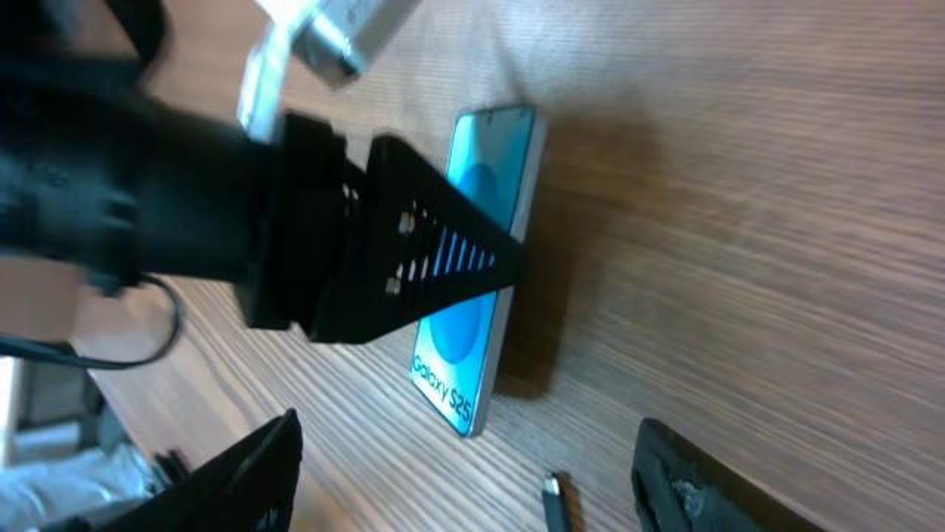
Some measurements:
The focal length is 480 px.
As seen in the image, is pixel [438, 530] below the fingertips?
Yes.
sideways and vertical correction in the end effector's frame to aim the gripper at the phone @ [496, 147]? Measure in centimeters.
Right 1.2 cm and up 3.1 cm.
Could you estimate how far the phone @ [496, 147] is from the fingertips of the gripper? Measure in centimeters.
Around 14.4 cm.
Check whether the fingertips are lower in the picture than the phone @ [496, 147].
Yes.
